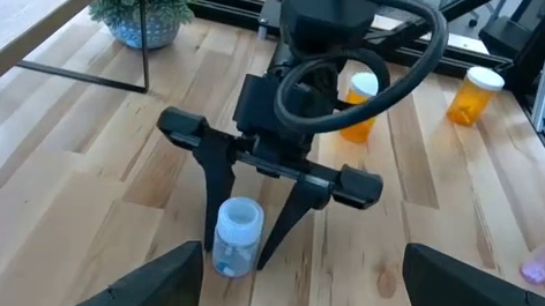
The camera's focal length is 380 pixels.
Prompt: Is a gripper opening of 3 in too small to fit around the pale yellow bottle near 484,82?
Response: No

Prompt: left or right: which way does the pale yellow bottle go to reach the white cap near 240,222?
Response: left

Prompt: Does the white cap near 240,222 have a width above 2 in?
Response: No

